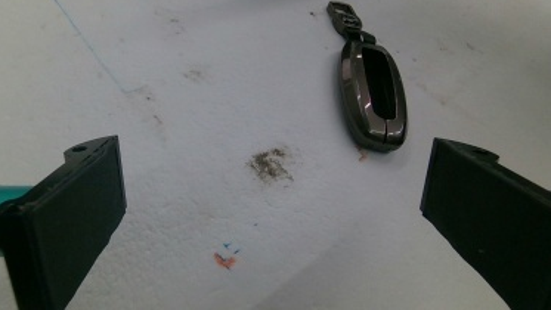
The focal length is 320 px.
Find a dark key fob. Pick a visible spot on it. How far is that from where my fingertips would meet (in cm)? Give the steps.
Where the fingertips would meet: pixel (268, 154), depth ≈ 11.4 cm
Dark key fob: pixel (370, 80), depth ≈ 20.0 cm
Ahead = object depth − fingertip depth = 20.0 − 11.4 = 8.6 cm
Right of the fingertips ≈ 7.1 cm
Down from the fingertips ≈ -4.0 cm
Total distance = √(ahead² + right² + down²) = √(8.6² + 7.1² + (-4.0)²) = 11.8 cm
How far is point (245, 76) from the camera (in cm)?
20.5
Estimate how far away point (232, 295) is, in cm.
12.6
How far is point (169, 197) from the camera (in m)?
0.15
